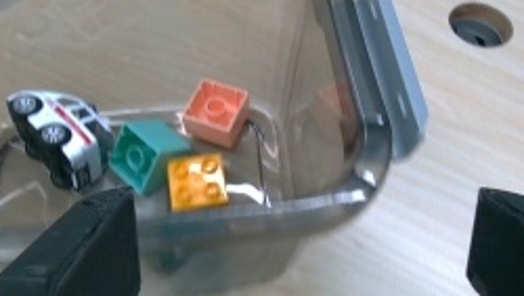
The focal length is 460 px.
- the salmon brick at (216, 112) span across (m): 0.036
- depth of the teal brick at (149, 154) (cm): 26.7
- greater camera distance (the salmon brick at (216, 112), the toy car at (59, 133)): salmon brick
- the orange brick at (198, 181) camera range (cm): 25.9
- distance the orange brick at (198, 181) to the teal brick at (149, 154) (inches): 1.4
